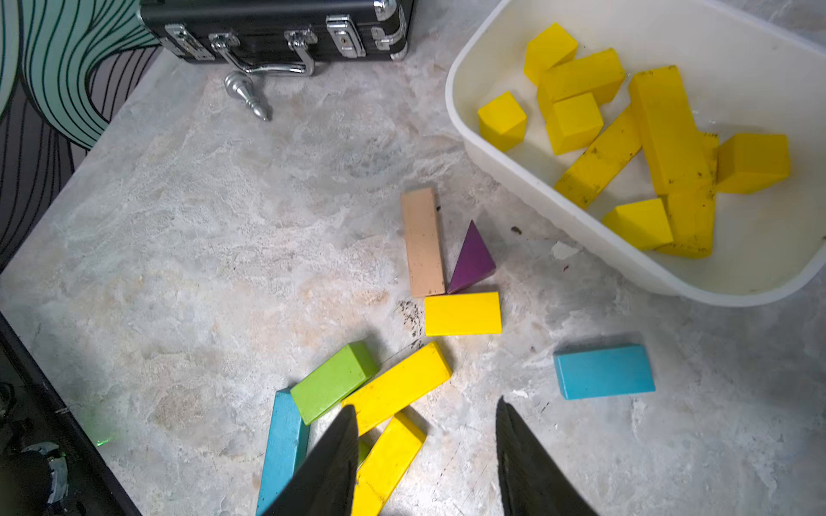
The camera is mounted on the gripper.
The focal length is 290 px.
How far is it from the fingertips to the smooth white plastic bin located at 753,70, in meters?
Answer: 0.30 m
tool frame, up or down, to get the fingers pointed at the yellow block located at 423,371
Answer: down
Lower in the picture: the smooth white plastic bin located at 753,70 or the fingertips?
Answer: the fingertips
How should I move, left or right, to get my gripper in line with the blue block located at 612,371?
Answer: right
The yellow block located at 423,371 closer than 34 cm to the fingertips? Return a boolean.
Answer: true
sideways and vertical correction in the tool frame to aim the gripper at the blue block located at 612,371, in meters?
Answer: right 0.13 m, down 0.07 m
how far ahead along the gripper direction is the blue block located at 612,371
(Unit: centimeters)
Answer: 9 cm
